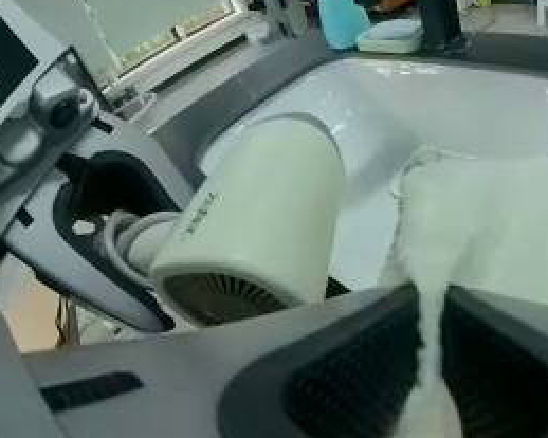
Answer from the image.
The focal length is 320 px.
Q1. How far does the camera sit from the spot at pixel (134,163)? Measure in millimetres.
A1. About 214 mm.

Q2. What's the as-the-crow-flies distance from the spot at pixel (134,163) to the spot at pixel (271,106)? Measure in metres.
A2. About 0.336 m.

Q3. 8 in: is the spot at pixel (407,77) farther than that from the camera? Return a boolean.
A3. True

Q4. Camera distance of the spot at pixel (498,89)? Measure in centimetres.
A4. About 27.5 cm.

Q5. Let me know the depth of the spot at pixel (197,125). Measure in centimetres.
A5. About 53.5 cm.

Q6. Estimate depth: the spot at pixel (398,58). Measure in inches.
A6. About 15.5 in.

